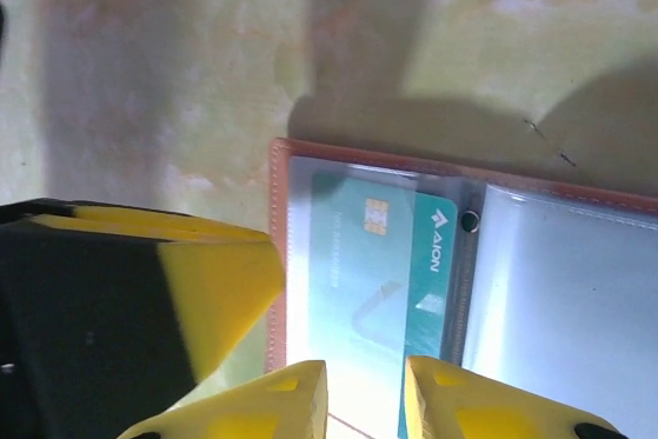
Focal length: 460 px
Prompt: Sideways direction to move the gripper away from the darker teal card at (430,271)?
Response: left

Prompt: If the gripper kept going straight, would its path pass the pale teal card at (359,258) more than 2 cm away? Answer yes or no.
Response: no

